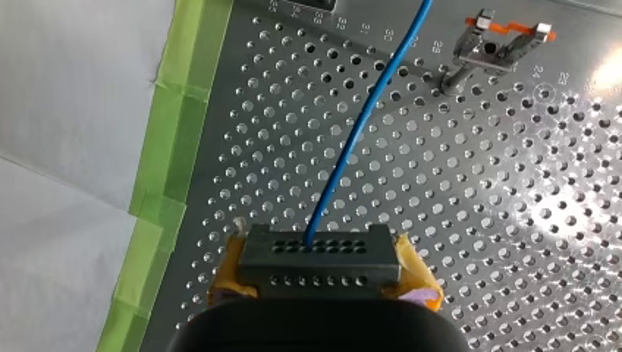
Question: At what distance from the camera does the number-marked table at (514,182) appear in cm?
Answer: 36

Question: What's the range from the camera to pixel (578,145) in cm?
Answer: 35

Question: Pixel (250,40) — depth in cm?
Answer: 38

Question: What's the camera depth reading for pixel (169,57) in cm?
Answer: 39

Question: From the number-marked table at (514,182), how far is pixel (578,145) in cm?
Answer: 6

Question: How far off is pixel (446,123) from pixel (383,169) in cm?
Answer: 6

Question: Estimate how far from the lens pixel (383,169) is. [cm]
Answer: 37

Question: Pixel (521,181) and pixel (169,57): distance in cm?
Answer: 31

